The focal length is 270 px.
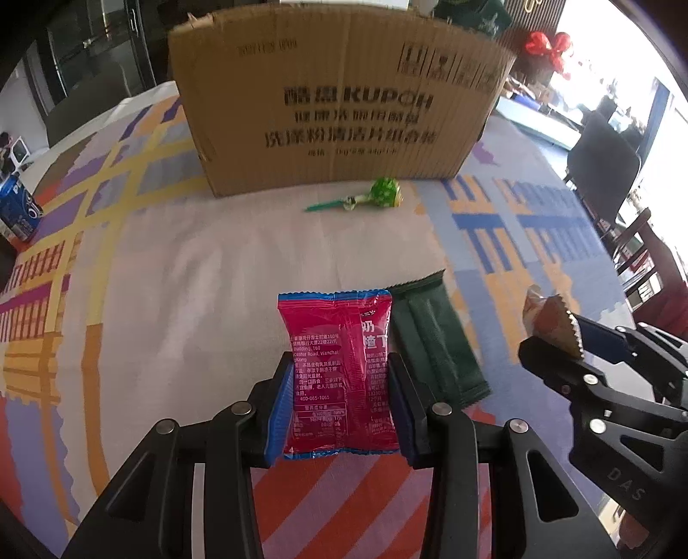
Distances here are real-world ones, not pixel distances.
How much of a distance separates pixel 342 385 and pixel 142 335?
0.149 metres

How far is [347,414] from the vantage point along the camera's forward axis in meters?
0.102

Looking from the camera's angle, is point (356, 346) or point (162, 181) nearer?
point (356, 346)

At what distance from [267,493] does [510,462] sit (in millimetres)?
133

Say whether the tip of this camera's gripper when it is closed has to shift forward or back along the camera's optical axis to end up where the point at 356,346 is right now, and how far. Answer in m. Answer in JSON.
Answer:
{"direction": "back", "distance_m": 0.018}

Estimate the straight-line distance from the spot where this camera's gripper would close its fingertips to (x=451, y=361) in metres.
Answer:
0.072

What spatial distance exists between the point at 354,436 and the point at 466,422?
2.01 inches

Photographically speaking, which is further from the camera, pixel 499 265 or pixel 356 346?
pixel 499 265

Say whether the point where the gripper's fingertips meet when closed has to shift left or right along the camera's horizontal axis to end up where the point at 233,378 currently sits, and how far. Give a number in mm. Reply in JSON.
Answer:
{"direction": "left", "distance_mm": 65}

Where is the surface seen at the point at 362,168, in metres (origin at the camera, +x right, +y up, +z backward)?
(0.018, 0.105, -0.205)

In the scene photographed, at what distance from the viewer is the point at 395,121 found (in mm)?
162

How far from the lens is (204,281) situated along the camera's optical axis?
170mm

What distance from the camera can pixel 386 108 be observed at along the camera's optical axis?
15.0cm

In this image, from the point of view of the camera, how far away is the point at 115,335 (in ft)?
0.475

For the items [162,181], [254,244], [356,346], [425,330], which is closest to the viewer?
[356,346]

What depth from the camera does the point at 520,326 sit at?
17.4 cm

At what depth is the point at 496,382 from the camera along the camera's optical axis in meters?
0.155

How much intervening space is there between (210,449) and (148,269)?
0.577 feet

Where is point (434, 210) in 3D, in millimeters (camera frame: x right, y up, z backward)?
(82, 72, -215)

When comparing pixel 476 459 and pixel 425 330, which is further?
pixel 425 330

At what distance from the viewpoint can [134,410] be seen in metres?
0.125

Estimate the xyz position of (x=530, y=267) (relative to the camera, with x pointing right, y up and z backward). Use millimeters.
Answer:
(177, 23, -200)

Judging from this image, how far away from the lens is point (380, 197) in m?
0.195

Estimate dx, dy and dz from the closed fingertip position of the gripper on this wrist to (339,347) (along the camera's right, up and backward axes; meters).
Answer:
(0.000, 0.011, 0.019)

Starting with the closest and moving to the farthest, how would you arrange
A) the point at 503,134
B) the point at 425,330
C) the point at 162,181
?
1. the point at 425,330
2. the point at 162,181
3. the point at 503,134

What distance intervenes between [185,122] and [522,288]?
449 millimetres

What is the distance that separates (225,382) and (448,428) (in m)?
0.129
